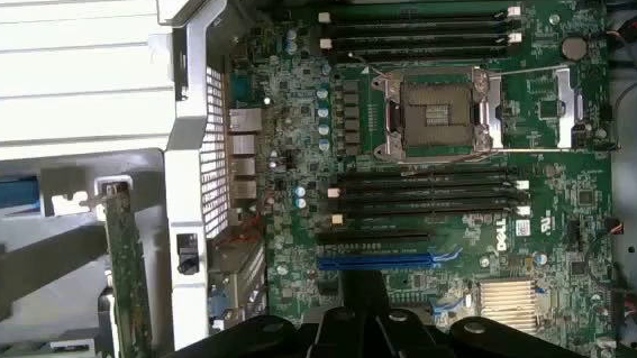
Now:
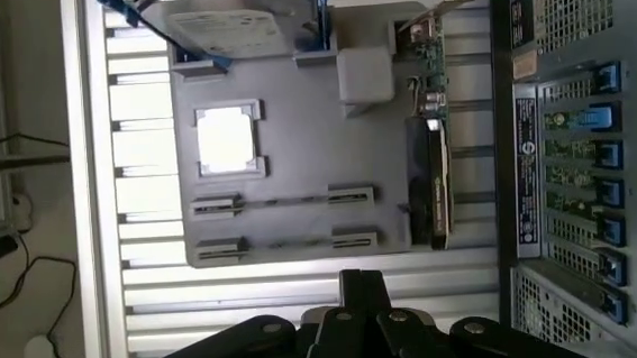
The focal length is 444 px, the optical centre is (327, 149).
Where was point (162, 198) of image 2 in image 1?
out of view
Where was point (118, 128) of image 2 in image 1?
out of view
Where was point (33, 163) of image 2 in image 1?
out of view
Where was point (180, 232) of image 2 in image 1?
out of view
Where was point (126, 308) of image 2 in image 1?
out of view
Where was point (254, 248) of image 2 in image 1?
out of view
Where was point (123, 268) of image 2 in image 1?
out of view
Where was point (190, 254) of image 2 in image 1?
out of view
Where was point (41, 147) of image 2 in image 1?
out of view
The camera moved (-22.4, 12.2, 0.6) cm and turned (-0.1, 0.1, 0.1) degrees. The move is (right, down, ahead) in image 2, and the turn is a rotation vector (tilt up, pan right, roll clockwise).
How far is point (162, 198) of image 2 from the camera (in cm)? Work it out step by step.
In image 1: out of view, so can't triangulate
Estimated depth: about 37.7 cm
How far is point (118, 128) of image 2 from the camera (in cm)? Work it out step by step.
In image 1: out of view, so can't triangulate
Estimated depth: about 37.9 cm
